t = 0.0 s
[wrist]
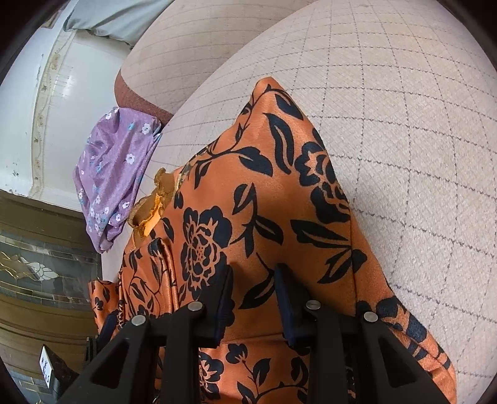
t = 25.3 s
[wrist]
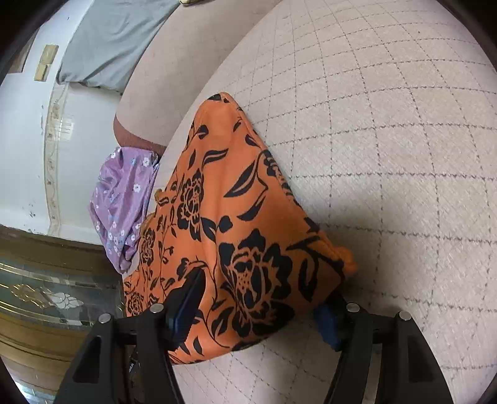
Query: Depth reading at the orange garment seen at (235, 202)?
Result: Depth: 0.129 m.
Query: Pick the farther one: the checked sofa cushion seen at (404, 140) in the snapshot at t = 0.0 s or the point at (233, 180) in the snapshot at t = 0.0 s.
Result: The point at (233, 180) in the snapshot at t = 0.0 s is further away.
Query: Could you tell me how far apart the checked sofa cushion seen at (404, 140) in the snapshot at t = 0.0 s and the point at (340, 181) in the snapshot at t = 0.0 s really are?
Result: Somewhere around 0.055 m.
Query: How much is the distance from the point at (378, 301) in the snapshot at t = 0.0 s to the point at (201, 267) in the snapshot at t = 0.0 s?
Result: About 0.125 m apart.
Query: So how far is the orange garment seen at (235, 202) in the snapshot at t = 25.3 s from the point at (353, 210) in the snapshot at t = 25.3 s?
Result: It's about 0.077 m.
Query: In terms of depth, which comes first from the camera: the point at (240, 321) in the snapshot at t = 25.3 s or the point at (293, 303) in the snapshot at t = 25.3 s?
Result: Should be the point at (293, 303) in the snapshot at t = 25.3 s.
